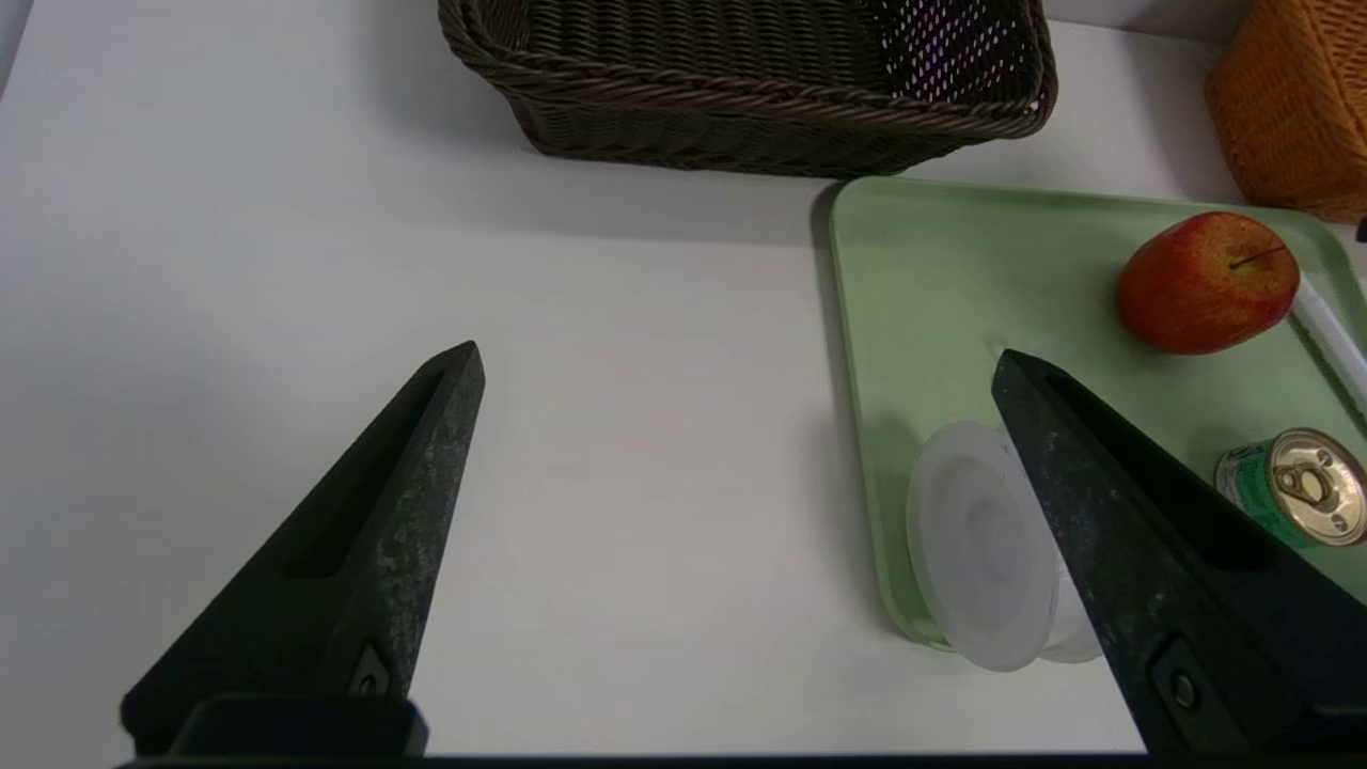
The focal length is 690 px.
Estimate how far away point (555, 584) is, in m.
0.31
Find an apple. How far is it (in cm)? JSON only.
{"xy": [1212, 276], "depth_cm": 36.4}
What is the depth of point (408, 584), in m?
0.09
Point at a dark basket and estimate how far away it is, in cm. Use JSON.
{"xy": [771, 87], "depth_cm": 30.8}
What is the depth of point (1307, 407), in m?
0.43
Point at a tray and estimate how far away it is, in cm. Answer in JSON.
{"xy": [975, 265], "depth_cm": 41.7}
